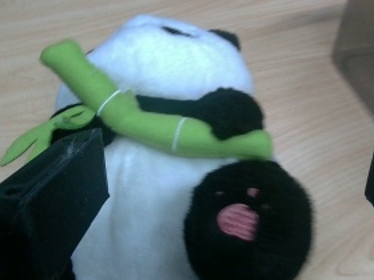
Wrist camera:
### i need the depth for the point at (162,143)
14 cm.

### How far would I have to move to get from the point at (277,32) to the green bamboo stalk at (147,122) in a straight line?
28 cm.

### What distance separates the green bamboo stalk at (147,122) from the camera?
14 cm.

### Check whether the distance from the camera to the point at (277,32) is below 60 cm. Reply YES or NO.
YES.

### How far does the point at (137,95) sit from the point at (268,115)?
15 cm.

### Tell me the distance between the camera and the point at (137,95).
17 cm.

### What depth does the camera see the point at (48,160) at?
7 cm.

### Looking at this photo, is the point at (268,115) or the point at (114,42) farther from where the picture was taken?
The point at (268,115).

